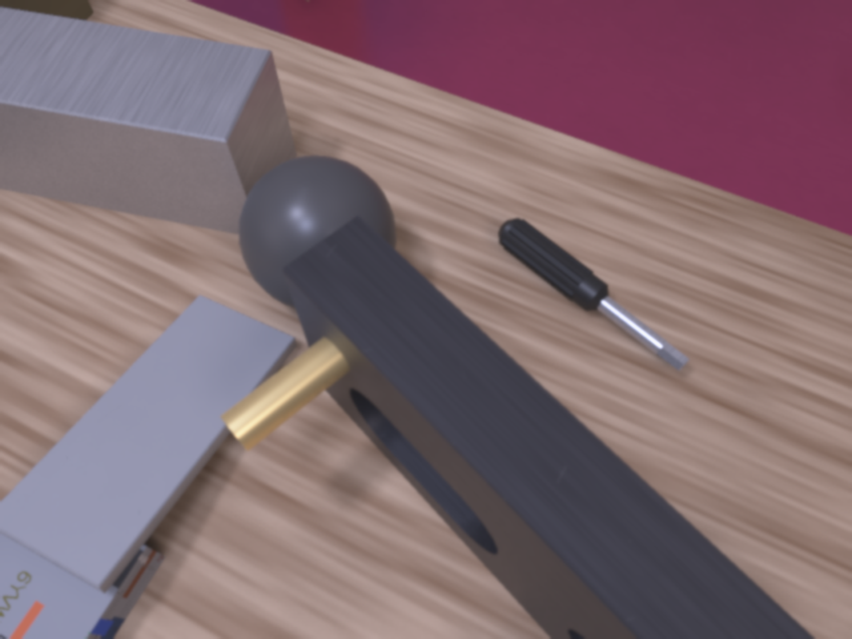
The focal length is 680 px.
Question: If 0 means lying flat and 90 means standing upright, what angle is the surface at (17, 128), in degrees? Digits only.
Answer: 90

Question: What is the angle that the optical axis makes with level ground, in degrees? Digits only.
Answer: 61

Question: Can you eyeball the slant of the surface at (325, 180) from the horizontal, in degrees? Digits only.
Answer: 12

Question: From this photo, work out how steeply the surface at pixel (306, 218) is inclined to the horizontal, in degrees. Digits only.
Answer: 24

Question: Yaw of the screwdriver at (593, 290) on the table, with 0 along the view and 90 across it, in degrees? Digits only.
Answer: 45

